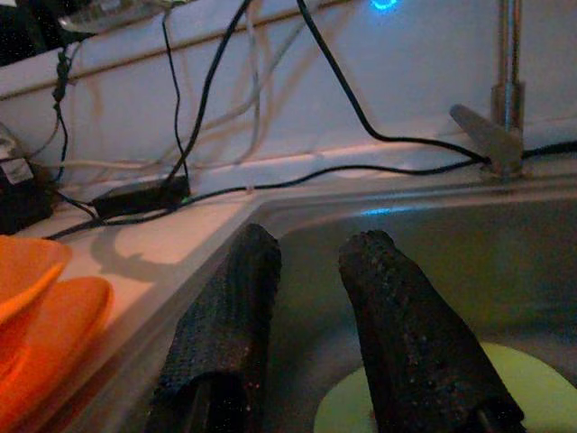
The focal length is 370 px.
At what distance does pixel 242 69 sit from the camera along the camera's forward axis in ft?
1.406

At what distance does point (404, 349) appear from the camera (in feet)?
0.204

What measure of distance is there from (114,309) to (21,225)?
39.6 cm

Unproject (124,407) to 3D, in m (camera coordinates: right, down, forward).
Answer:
(-0.087, 0.104, 0.192)

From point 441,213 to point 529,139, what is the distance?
0.459ft

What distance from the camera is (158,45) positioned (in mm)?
447

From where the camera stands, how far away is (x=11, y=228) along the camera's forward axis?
54.5cm

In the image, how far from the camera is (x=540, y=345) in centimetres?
34.5

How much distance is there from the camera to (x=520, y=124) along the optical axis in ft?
1.110

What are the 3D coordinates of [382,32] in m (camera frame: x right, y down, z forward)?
(0.098, -0.187, 0.371)

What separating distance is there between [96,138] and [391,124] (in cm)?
43.4

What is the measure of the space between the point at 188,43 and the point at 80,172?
30.2 centimetres

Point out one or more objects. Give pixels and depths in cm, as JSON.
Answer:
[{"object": "green plate", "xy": [531, 378], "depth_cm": 32.5}]

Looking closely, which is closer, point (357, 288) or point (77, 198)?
point (357, 288)

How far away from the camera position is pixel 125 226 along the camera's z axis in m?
0.470

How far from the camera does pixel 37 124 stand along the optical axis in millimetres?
583

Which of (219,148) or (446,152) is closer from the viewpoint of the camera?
(446,152)

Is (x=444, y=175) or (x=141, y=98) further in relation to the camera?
(x=141, y=98)
